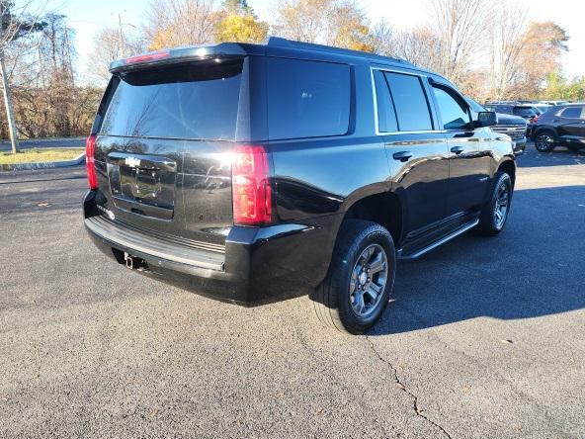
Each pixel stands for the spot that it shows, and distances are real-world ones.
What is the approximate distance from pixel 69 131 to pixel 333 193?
22.8 metres

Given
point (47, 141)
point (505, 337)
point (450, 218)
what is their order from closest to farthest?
point (505, 337)
point (450, 218)
point (47, 141)

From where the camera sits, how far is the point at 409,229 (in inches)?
151

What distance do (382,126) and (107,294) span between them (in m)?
2.72

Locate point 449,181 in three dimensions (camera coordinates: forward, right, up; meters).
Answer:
(4.31, 1.51, 0.37)

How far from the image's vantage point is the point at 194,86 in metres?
2.79

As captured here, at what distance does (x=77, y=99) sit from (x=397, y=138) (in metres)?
22.6

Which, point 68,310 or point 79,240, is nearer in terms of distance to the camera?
point 68,310

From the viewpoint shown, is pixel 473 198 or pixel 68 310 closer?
pixel 68 310

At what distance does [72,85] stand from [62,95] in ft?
3.05

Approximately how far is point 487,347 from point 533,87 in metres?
52.5

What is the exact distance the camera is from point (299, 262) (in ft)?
8.84

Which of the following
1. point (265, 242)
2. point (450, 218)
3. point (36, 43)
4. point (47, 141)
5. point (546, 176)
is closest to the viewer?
point (265, 242)

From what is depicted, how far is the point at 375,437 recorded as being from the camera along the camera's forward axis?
228 cm

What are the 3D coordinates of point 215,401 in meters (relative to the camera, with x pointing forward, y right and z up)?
(2.51, -0.43, -1.03)

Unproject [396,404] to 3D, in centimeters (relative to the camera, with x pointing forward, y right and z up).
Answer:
(253, 59, -105)

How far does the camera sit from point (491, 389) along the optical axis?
106 inches

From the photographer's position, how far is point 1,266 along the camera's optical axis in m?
4.44

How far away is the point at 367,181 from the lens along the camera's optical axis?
3.12 metres

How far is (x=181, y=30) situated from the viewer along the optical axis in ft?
53.6

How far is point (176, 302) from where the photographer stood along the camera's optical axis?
12.2ft

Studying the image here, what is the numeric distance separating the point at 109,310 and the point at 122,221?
788 mm
